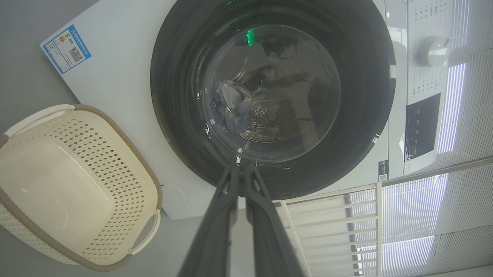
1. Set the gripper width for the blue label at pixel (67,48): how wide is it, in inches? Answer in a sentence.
For the blue label at pixel (67,48), the width is 2.6 inches.
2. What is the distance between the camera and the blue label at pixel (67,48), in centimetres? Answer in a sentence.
From the lens, the blue label at pixel (67,48) is about 36.8 centimetres away.
